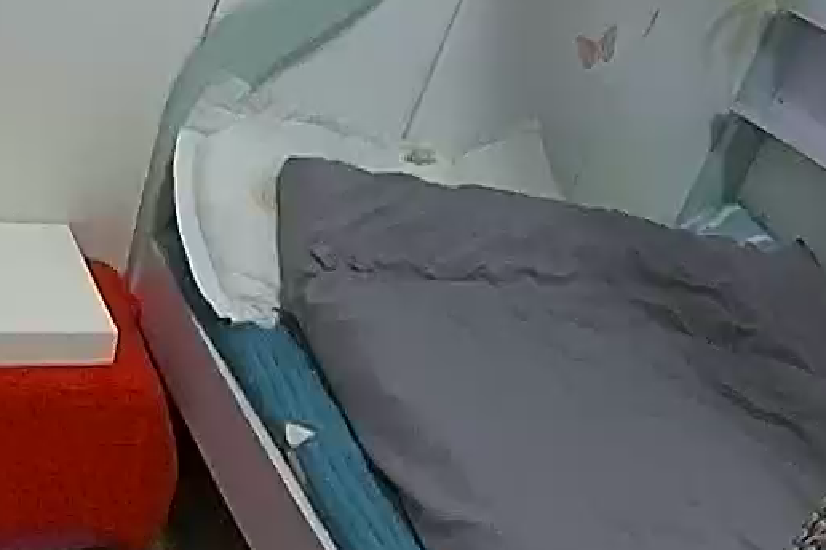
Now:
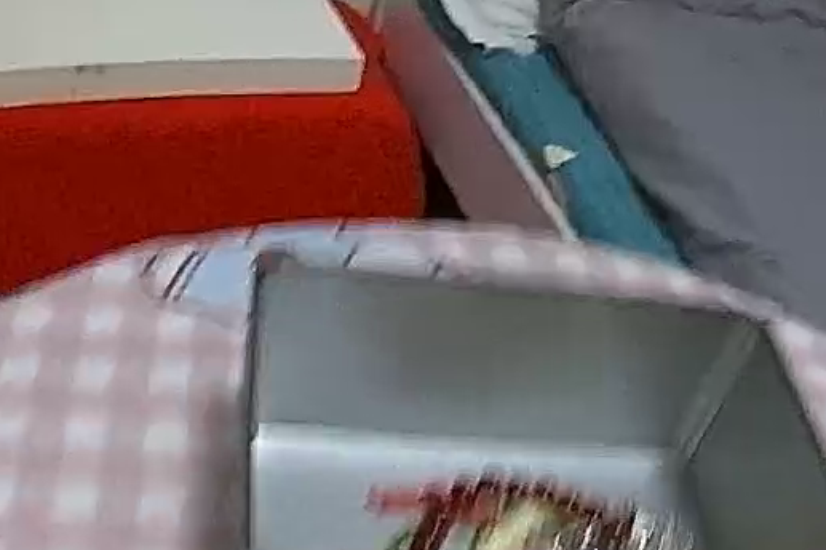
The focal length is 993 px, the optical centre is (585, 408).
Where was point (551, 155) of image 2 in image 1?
[291, 433]
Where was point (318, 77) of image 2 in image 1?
[76, 350]
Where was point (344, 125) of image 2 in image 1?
[100, 394]
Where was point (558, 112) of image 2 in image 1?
[298, 388]
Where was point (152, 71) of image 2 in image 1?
out of view
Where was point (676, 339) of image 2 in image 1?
out of view
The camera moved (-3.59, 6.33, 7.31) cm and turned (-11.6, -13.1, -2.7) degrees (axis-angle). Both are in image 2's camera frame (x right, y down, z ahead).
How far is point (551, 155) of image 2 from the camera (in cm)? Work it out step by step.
Match in image 1: (291, 433)
Lens distortion: too large to triangulate
Depth by eye ≈ 101.4 cm
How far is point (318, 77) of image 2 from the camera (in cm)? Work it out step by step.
Match in image 1: (76, 350)
Lens distortion: too large to triangulate
Depth by eye ≈ 108.3 cm
